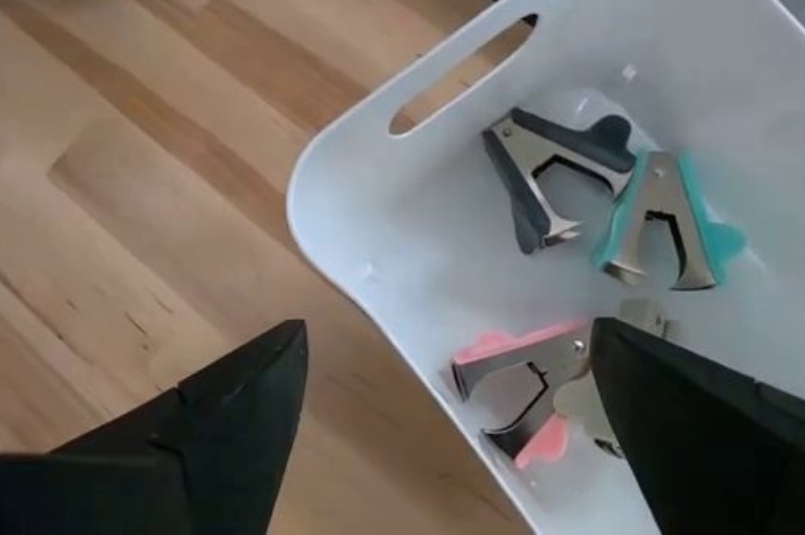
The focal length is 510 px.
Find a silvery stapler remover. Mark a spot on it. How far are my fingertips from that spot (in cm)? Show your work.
Where the fingertips would meet: pixel (458, 336), depth ~ 10.9 cm
Silvery stapler remover: pixel (661, 197), depth ~ 18.6 cm
Ahead = object depth - fingertip depth = 18.6 - 10.9 = 7.7 cm
Right of the fingertips ~ 8.1 cm
Down from the fingertips ~ -3.7 cm
Total distance = sqrt(ahead**2 + right**2 + down**2) = sqrt(7.7**2 + 8.1**2 + (-3.7)**2) = 11.8 cm
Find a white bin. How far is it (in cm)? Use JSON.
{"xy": [664, 45], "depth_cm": 16.7}
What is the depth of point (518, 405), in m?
0.184
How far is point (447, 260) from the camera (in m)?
0.204
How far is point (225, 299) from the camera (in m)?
0.212
